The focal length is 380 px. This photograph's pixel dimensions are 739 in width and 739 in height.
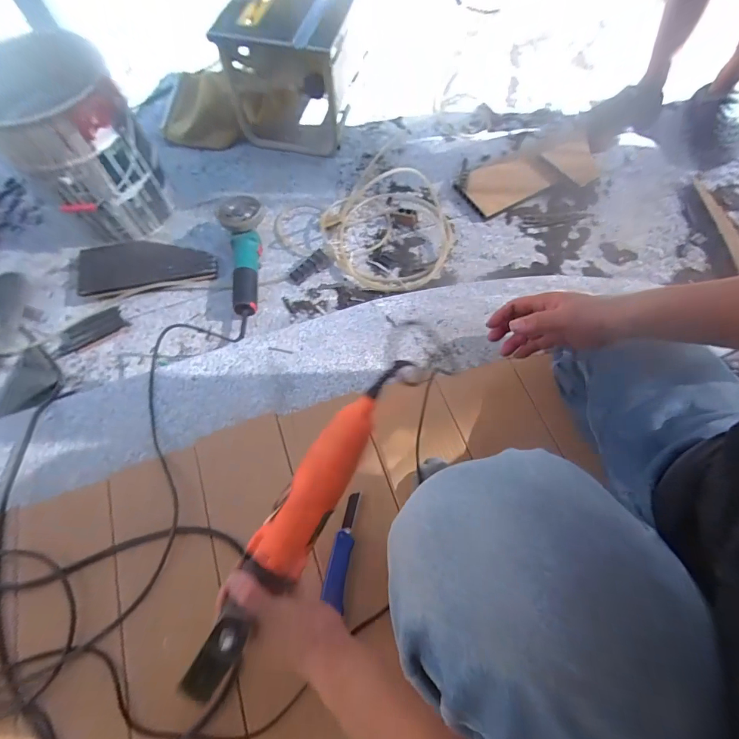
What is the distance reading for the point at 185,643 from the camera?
564 millimetres

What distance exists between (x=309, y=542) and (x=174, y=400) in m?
0.487

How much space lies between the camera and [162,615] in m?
0.581

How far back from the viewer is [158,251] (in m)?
0.969

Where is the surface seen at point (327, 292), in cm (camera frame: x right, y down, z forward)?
(-10.2, -18.7, 92.7)

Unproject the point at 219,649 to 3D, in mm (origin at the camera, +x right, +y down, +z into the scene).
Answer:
(-142, 266, 362)

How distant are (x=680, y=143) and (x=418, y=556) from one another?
150.1 cm

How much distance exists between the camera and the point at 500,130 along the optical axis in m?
1.199

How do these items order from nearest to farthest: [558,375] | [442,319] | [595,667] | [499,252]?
[595,667] → [558,375] → [442,319] → [499,252]

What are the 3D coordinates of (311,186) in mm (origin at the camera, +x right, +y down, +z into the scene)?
(-162, -518, 1075)

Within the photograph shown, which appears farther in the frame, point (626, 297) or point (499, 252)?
point (499, 252)

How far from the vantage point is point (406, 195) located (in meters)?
1.062

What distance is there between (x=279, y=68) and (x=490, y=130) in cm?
66.0

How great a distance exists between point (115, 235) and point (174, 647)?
93.1cm

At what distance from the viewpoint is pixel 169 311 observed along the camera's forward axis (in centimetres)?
90.8

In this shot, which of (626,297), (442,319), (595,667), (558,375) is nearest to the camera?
(595,667)

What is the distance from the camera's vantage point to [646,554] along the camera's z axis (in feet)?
0.582

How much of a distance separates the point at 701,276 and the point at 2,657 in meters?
1.540

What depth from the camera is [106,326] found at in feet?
2.909

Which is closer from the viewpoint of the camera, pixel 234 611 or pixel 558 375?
pixel 234 611

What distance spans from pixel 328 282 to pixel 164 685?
31.65 inches

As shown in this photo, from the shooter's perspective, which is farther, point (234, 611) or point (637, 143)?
point (637, 143)

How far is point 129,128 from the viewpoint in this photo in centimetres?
84.9
